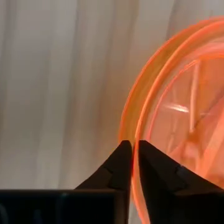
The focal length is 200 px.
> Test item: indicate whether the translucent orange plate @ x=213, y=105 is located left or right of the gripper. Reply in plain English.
Right!
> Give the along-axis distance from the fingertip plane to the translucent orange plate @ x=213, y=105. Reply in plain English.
Estimated 0.045 m.
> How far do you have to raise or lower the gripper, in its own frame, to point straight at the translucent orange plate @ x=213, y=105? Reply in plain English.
Nudge it 0.008 m up.
